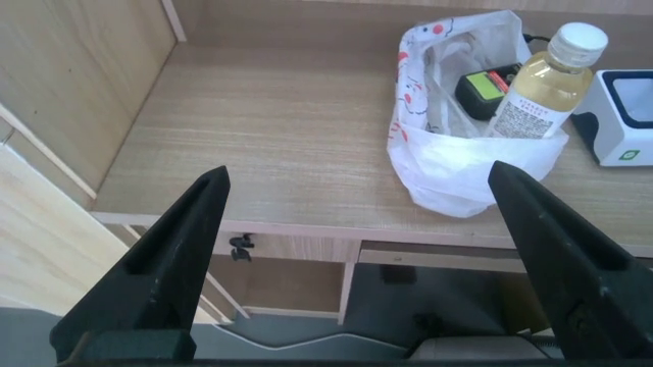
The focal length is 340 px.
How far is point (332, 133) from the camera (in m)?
0.455
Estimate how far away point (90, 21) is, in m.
0.375
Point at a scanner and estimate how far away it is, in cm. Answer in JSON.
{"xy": [624, 127], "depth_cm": 39.5}
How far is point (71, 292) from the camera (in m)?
0.747
